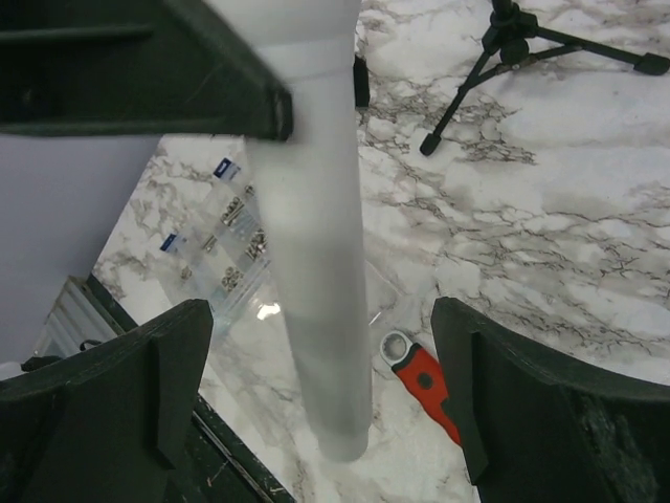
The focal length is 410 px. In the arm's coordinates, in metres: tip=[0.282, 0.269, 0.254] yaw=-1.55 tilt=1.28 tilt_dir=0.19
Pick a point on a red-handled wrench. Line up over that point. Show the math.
Red-handled wrench: pixel (412, 364)
Spot straight below the gripper: (320, 308)
Gap right in the image ≈ -0.046 m, ignoring height (the point only appears right of the landing spot because of the viewpoint)
Gap up in the image ≈ 0.001 m
Image right, in the arm's axes = (cos(yaw), sin(yaw)) = (cos(-1.55), sin(-1.55)) = (0.021, -1.000)
Image up, in the arm's axes = (-sin(yaw), cos(yaw)) = (1.000, 0.021)
Move = gap right × image right + gap up × image up = -0.046 × (0.021, -1.000) + 0.001 × (1.000, 0.021) = (0.000, 0.046) m
Goal = tip + move = (0.282, 0.269) + (0.000, 0.046) = (0.282, 0.315) m
Length of the move = √(0.000² + 0.046²) = 0.046 m
Lined up before moving (within 0.02 m)? 0.046 ≥ 0.02, so no
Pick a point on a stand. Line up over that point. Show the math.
Stand: pixel (513, 25)
Spot straight below the gripper: (320, 308)
Gap right in the image ≈ 0.084 m
Gap up in the image ≈ 0.247 m
Image right, in the arm's axes = (cos(yaw), sin(yaw)) = (cos(-1.55), sin(-1.55)) = (0.021, -1.000)
Image up, in the arm's axes = (-sin(yaw), cos(yaw)) = (1.000, 0.021)
Move = gap right × image right + gap up × image up = 0.084 × (0.021, -1.000) + 0.247 × (1.000, 0.021) = (0.249, -0.079) m
Goal = tip + move = (0.282, 0.269) + (0.249, -0.079) = (0.531, 0.190) m
Length of the move = √(0.249² + (-0.079)²) = 0.261 m
Lined up before moving (within 0.02 m)? 0.261 ≥ 0.02, so no
